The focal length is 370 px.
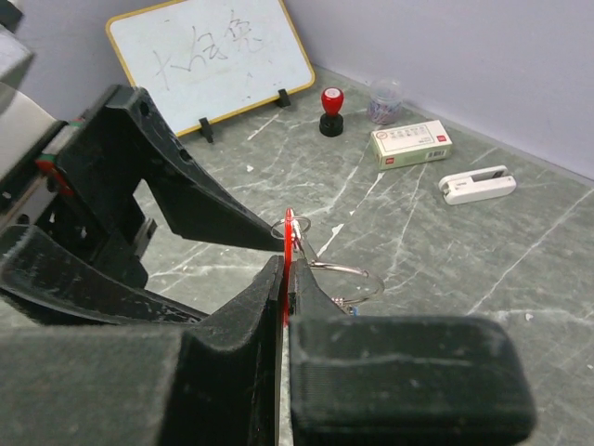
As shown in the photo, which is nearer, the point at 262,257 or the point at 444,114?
the point at 262,257

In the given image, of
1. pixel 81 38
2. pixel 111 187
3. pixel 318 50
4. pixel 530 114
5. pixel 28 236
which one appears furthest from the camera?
pixel 318 50

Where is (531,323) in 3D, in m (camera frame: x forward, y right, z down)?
(0.436, 0.275, 0.125)

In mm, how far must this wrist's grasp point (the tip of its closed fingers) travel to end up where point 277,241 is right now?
79

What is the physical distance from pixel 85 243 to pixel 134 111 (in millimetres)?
66

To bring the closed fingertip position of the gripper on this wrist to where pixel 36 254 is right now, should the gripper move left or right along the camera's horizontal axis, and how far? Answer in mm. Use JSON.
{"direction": "left", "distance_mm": 92}

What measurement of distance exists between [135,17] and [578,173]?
75.0cm

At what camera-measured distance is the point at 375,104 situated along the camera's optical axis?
0.610 metres

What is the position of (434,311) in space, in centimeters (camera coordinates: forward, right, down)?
(44.9, 16.1, 11.3)

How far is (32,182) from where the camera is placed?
0.476ft

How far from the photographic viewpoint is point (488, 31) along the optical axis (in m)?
0.511

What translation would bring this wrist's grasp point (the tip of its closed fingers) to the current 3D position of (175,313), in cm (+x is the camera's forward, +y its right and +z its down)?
(2.0, -5.7, 2.7)

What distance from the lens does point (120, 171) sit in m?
0.182

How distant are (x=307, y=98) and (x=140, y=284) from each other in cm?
54.2

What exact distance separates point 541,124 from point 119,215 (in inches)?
24.13

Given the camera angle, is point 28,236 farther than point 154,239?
No

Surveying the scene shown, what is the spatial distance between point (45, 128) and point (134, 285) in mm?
93

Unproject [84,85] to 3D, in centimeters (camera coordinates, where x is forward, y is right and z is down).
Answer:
(65.3, -39.6, -24.3)

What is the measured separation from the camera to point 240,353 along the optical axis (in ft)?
0.146

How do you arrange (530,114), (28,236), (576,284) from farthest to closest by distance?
(530,114), (576,284), (28,236)

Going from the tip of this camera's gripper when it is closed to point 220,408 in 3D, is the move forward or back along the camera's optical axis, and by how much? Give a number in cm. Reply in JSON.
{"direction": "back", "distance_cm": 10.3}

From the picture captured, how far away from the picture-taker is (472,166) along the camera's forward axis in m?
0.574

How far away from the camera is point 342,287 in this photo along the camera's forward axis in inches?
18.49

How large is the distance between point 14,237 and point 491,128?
659 mm

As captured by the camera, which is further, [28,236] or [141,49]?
[141,49]

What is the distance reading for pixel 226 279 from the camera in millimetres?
482

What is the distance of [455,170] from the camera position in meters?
0.570
